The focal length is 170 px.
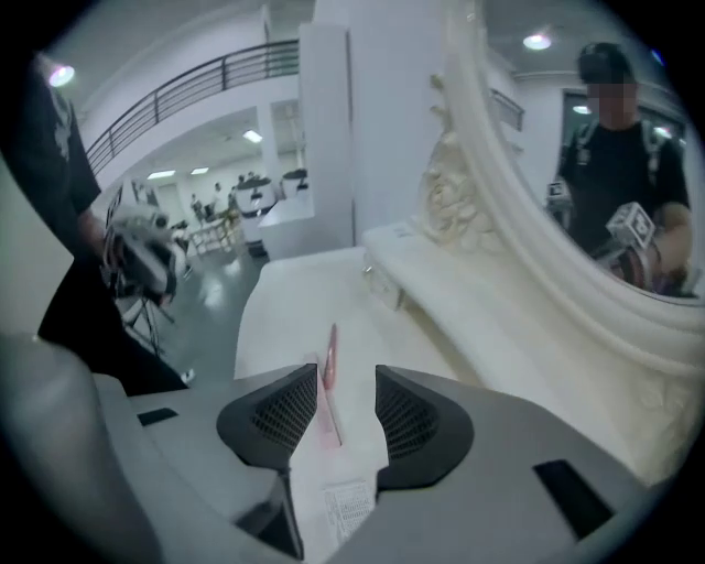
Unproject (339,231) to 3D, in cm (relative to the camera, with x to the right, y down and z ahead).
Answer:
(-7.0, -33.0, 105.7)

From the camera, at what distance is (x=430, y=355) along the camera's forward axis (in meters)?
0.230

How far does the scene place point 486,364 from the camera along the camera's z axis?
4.87 inches

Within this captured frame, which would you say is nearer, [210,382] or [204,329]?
[210,382]

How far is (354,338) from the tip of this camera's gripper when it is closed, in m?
0.167

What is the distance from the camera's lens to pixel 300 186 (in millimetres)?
1992

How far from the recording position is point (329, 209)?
3.155ft

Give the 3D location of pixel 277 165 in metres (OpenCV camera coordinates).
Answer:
(-1.196, -1.903, 2.264)

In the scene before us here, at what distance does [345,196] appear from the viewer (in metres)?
0.933

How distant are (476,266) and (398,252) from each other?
13.5 centimetres

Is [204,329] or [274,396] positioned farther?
[204,329]

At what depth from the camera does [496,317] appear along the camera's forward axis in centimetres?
16.3

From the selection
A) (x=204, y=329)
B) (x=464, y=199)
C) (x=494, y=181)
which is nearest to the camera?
(x=494, y=181)

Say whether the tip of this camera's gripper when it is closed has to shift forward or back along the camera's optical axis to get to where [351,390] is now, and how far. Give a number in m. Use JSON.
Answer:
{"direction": "forward", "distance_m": 0.094}

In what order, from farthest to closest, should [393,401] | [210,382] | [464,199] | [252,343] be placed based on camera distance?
[210,382]
[252,343]
[464,199]
[393,401]

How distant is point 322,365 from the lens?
0.766 feet

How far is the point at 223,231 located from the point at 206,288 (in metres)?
1.771

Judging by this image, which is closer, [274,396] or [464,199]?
[274,396]

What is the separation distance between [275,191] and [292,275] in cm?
234.1

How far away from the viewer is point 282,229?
3.143 feet

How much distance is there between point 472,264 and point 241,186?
8.153ft

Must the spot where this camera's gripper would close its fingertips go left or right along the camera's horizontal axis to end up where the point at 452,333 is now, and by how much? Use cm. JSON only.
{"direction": "right", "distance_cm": 11.7}

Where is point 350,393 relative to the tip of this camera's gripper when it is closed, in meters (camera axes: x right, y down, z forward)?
(0.007, 0.095, 0.091)

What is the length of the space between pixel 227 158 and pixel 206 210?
140.6 centimetres

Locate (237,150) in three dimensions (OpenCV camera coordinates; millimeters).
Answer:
(-2706, -3167, 2905)

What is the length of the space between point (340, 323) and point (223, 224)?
389.2cm

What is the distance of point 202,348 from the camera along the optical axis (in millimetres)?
1100
